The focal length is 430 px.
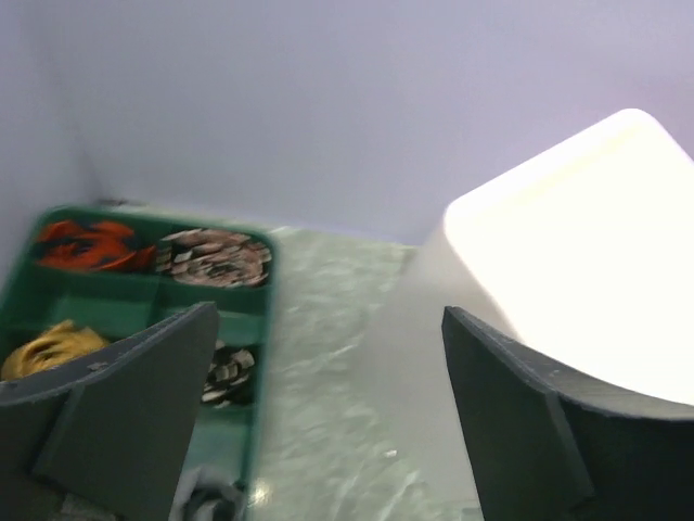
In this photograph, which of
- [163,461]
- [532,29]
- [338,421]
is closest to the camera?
[163,461]

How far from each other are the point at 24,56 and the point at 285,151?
0.245 meters

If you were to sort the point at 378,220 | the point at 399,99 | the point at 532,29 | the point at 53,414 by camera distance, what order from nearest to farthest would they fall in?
the point at 53,414
the point at 532,29
the point at 399,99
the point at 378,220

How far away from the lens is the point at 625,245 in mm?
342

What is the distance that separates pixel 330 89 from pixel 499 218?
214 millimetres

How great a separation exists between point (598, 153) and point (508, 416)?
0.353 m

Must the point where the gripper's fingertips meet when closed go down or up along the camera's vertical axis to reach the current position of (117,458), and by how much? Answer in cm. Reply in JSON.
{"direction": "down", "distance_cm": 2.2}

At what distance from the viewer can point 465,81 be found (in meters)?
0.398

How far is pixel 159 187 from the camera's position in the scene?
53.1 centimetres

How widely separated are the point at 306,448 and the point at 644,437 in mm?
424

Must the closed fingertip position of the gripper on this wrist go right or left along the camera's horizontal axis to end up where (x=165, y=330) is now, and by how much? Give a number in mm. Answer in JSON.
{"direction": "left", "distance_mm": 42}

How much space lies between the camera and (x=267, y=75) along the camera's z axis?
40.0cm

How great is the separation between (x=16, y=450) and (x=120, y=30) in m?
0.413

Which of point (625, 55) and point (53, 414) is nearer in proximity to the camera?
point (53, 414)

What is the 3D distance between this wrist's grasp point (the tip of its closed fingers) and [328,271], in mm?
398

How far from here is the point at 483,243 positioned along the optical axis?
10.90 inches

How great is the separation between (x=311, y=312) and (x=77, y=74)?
34.2cm

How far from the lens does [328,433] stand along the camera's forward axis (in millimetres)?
444

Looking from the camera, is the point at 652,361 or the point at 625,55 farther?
the point at 625,55

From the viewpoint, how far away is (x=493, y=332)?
11.5cm

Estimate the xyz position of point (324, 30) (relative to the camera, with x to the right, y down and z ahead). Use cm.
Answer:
(-1.8, -20.0, 36.3)

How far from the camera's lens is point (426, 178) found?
502mm

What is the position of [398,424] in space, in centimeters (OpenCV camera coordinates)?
(5.8, 17.8, 46.5)

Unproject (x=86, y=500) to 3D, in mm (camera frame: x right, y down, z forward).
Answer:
(-48, 44, 77)

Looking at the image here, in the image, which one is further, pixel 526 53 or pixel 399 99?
pixel 399 99

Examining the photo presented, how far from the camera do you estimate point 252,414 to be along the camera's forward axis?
385mm

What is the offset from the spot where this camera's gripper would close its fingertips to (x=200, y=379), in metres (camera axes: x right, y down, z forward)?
(-0.040, 0.019, -0.015)
